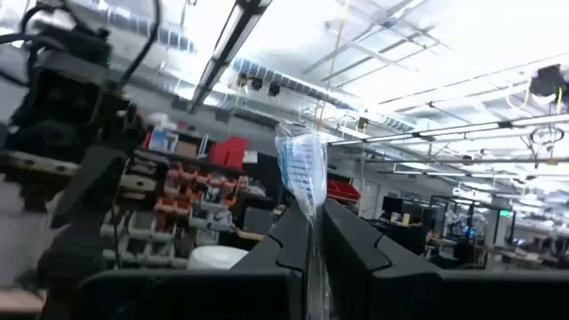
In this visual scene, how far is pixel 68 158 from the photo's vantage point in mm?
232

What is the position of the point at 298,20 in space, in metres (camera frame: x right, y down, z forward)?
(0.139, -1.577, 3.183)

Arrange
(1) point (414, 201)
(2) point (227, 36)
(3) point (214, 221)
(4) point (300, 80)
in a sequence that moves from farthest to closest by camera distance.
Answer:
(1) point (414, 201) → (4) point (300, 80) → (2) point (227, 36) → (3) point (214, 221)

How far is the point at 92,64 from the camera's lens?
0.266 metres

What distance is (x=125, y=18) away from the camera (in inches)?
135.73

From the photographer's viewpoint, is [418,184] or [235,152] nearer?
[235,152]

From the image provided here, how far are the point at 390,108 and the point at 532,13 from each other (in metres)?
2.295

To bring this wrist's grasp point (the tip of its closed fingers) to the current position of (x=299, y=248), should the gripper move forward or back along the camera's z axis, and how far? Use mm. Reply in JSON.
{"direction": "back", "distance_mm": 42}

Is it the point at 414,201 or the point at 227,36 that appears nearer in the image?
the point at 227,36

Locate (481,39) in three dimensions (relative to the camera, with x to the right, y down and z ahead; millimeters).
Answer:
(2038, -1268, 2951)

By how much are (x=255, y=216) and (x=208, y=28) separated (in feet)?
8.072

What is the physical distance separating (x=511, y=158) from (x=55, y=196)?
561.8 centimetres

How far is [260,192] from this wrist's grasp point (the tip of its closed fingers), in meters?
2.304

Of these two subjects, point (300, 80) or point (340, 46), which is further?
point (300, 80)

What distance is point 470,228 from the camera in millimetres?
4842

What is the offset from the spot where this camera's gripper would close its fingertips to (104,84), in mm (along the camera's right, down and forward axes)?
(-165, -84, 132)

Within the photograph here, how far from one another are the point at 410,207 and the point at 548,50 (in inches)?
118.99

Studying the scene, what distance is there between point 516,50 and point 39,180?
155.84 inches

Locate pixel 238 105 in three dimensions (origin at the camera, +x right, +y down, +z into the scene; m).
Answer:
(-0.816, -0.970, 4.971)

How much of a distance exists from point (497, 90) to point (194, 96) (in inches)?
173.79

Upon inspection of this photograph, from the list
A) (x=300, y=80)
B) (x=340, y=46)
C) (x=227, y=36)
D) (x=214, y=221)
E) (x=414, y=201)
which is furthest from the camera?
(x=414, y=201)

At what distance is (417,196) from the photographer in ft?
17.428

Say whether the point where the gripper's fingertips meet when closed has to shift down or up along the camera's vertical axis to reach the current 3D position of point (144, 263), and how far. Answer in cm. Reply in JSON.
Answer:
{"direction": "down", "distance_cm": 65.9}

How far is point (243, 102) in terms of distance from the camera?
16.283ft

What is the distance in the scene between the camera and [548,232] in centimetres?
428.6

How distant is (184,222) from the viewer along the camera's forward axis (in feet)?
6.918

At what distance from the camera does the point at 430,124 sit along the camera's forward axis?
186.69 inches
